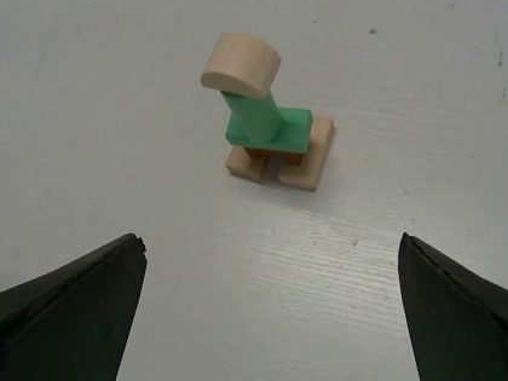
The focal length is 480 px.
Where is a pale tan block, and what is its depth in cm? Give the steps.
Position in the image: (302, 175)
Edge pixels: (296, 187), (318, 118)
Span in pixels = √((318 − 296)² + (187 − 118)²) = 72 px
Real span ≈ 6.1 cm
Depth = focal length × real span ÷ span in pixels = 480 × 6.1 ÷ 72 = 40.7 cm
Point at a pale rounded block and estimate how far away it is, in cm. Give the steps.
Position in the image: (243, 65)
Edge pixels: (212, 54), (273, 79)
Span in pixels = √((273 − 212)² + (79 − 54)²) = 66 px
Real span ≈ 3.9 cm
Depth = focal length × real span ÷ span in pixels = 480 × 3.9 ÷ 66 = 28.4 cm
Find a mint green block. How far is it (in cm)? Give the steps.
Position in the image: (259, 117)
Edge pixels: (237, 120), (275, 104)
Span in pixels = √((275 − 237)² + (120 − 104)²) = 41 px
Real span ≈ 2.7 cm
Depth = focal length × real span ÷ span in pixels = 480 × 2.7 ÷ 41 = 31.6 cm
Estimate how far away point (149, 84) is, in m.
0.457
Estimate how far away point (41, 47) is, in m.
0.505
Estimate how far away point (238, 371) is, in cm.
34.4
